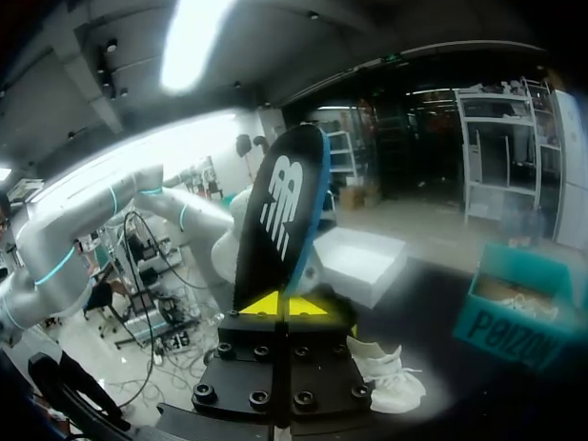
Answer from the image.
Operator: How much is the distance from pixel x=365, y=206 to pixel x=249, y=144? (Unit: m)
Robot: Around 2.949 meters, point to point.
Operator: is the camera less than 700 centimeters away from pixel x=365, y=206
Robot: yes
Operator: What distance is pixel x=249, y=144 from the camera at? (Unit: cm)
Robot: Maybe 441.5 centimeters.
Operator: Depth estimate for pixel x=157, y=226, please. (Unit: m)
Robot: Estimated at 3.394 meters.
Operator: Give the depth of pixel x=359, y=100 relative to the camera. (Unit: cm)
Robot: Its depth is about 288.8 centimeters.
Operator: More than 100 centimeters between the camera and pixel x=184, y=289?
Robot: yes
